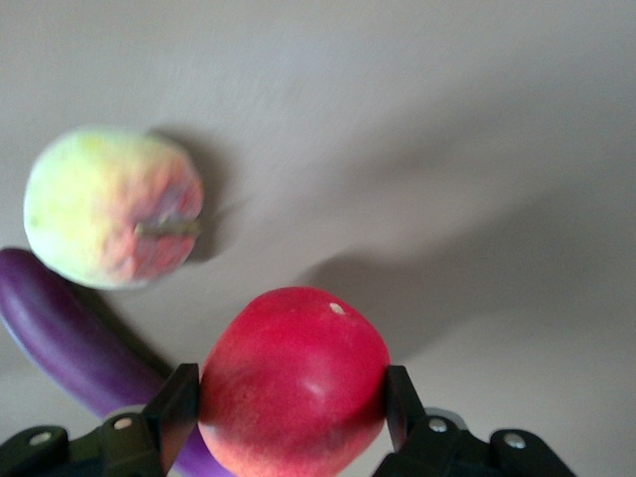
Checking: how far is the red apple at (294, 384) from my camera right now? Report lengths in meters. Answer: Around 0.130 meters.
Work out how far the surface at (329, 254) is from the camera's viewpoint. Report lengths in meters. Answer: Around 0.221 meters.
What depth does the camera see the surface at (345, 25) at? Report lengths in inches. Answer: Around 7.4 inches.
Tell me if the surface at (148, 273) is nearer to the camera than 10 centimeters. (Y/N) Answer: N.
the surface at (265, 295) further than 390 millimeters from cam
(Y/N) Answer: N.
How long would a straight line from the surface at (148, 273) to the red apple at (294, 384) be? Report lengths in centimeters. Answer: Around 9.7 centimeters.
